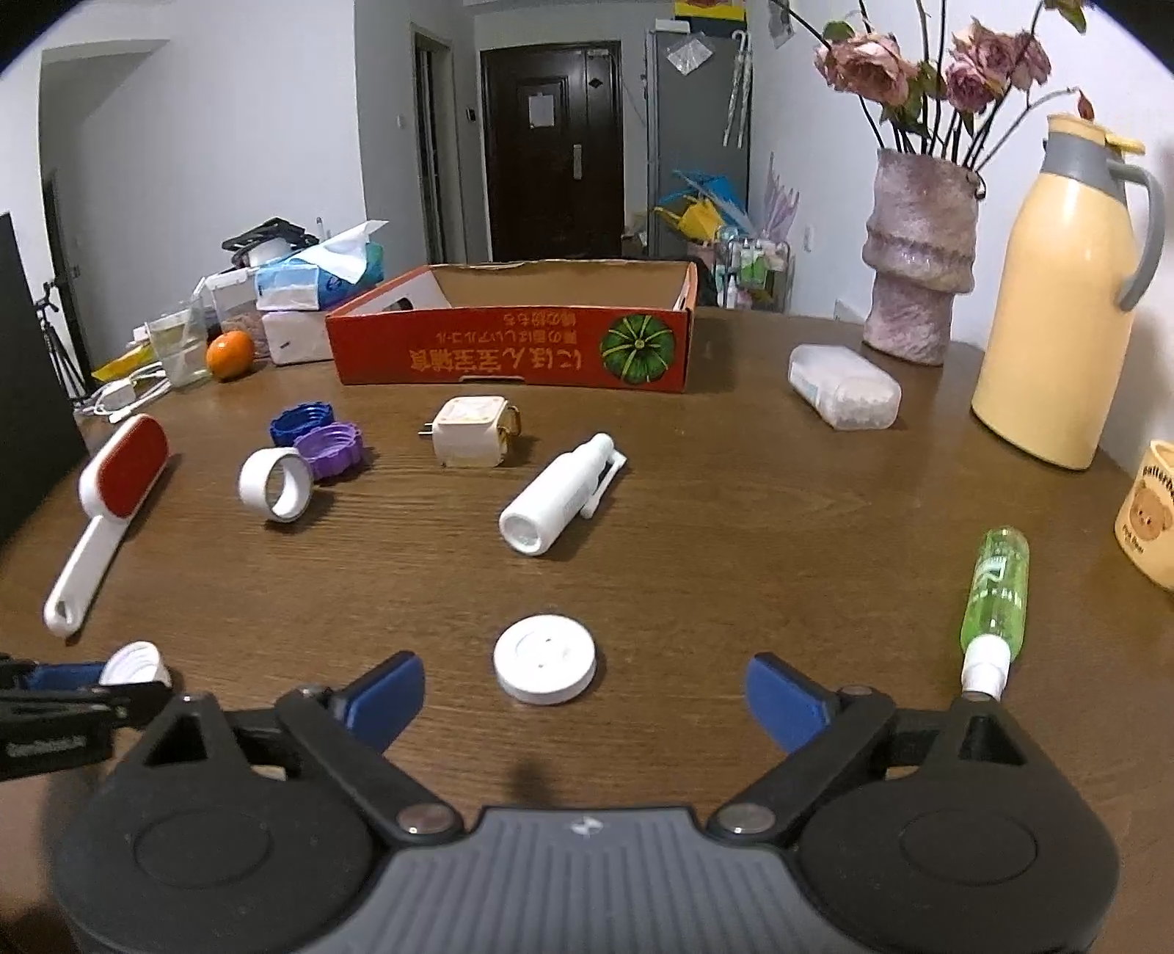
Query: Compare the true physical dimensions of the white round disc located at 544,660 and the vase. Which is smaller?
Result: The white round disc
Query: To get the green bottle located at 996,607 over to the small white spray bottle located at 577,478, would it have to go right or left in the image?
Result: Left
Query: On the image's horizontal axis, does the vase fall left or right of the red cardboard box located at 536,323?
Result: Right
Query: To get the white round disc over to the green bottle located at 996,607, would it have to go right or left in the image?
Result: Right
